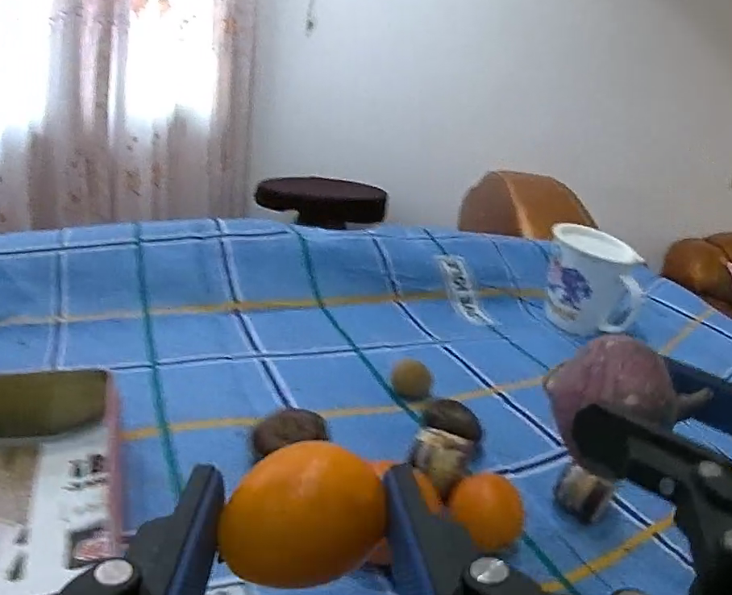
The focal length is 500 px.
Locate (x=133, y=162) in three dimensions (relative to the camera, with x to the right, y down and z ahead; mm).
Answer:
(-806, -502, 1569)

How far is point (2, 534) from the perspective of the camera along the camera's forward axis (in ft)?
0.523

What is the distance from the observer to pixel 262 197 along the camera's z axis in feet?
6.966

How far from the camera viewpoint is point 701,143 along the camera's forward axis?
2291 mm

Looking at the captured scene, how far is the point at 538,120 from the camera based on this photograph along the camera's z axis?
93.28 inches

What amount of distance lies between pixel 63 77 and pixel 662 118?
9.178 feet

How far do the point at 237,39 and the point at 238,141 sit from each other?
53.3cm

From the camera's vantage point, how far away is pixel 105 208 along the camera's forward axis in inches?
55.56

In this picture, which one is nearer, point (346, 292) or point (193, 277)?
point (193, 277)

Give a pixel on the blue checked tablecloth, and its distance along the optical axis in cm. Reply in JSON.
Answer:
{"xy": [197, 320], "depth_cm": 39.0}

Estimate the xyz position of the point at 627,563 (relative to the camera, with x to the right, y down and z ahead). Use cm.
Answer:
(14.1, 13.0, 20.2)

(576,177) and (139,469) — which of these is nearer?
(139,469)

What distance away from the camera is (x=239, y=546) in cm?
9.4

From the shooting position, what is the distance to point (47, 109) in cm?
110.7

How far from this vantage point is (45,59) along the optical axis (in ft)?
3.437

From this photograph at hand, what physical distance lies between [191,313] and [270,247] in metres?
0.101

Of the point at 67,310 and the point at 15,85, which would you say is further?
the point at 15,85

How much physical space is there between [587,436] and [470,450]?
0.110 meters
